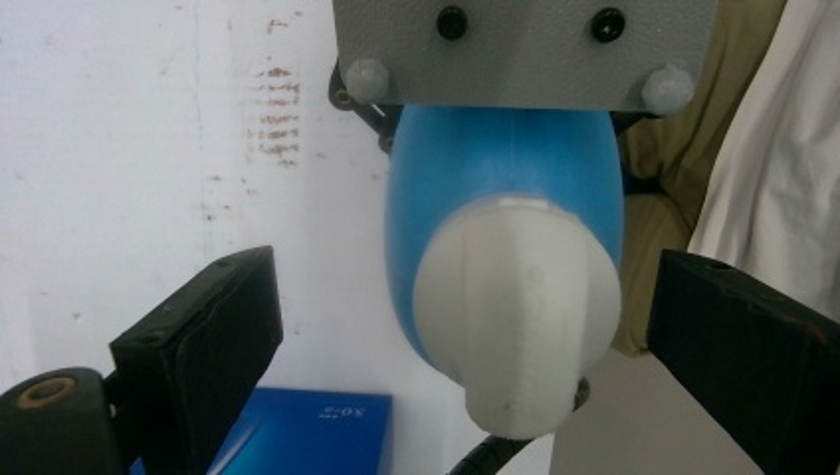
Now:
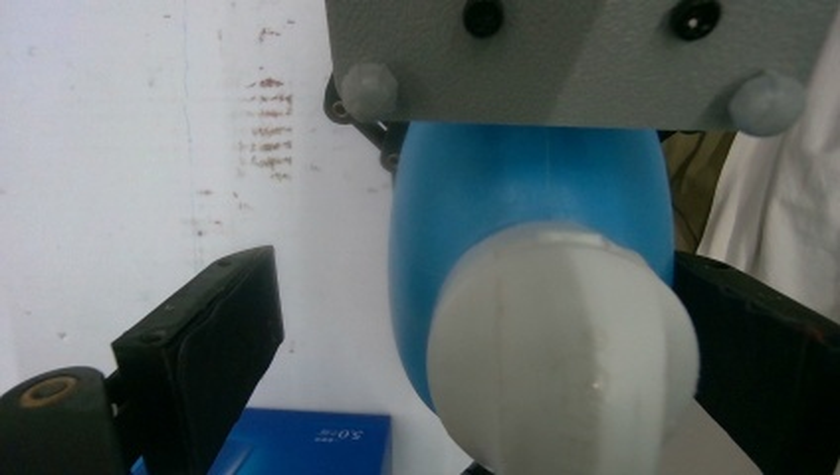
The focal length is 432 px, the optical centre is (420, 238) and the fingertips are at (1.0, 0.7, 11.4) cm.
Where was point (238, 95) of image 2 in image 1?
[247, 85]
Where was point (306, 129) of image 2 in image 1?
[312, 117]
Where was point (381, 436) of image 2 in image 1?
[382, 416]
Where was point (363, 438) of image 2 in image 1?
[365, 416]
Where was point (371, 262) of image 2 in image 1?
[374, 246]
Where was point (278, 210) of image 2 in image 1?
[285, 196]
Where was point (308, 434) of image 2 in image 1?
[312, 411]
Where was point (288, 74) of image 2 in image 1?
[295, 64]
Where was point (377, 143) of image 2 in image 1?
[376, 128]
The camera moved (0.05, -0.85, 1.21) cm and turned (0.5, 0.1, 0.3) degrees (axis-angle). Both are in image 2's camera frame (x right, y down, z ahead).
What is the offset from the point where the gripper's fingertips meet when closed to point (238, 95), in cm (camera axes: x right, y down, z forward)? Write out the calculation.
In image 1: (247, 85)
Lens distortion: small
Corrected for the turn = (247, 85) rotated by (-0.5, -0.1, -0.3) degrees = (246, 90)
Parallax in x = 246 − 238 = 8 px, too small to triangulate
Estimated depth ≈ 30.7 cm
Right of the camera = (x − centre x) × depth ÷ focal length = (238 − 420) × 30.7 ÷ 432 = -12.9 cm
Down from the camera = (y − centre y) × depth ÷ focal length = (95 − 238) × 30.7 ÷ 432 = -10.2 cm
From the fingertips = (right, down, depth) − fingertips = (-12.9, -10.2, 30.7) − (1.0, 0.7, 11.4) = (-13.9, -10.9, 19.3) cm
Between the fingers? no
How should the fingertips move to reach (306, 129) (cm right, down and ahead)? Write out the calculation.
In image 1: (312, 117)
Lens distortion: small
Corrected for the turn = (312, 117) rotated by (-0.5, -0.1, -0.3) degrees = (311, 122)
Parallax in y = 122 − 129 = -7 px, too small to triangulate
Estimated depth ≈ 31.0 cm
Right of the camera = (x − centre x) × depth ÷ focal length = (306 − 420) × 31.0 ÷ 432 = -8.2 cm
Down from the camera = (y − centre y) × depth ÷ focal length = (129 − 238) × 31.0 ÷ 432 = -7.8 cm
From the fingertips = (right, down, depth) − fingertips = (-8.2, -7.8, 31.0) − (1.0, 0.7, 11.4) = (-9.2, -8.5, 19.6) cm
Between the fingers? no
